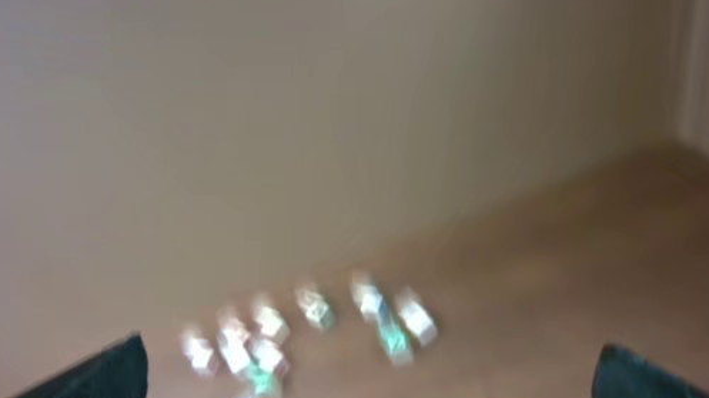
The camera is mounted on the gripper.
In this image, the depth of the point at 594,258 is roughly 66 centimeters.
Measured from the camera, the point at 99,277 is 77 centimeters away.
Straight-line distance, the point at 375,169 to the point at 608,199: 39 centimeters.
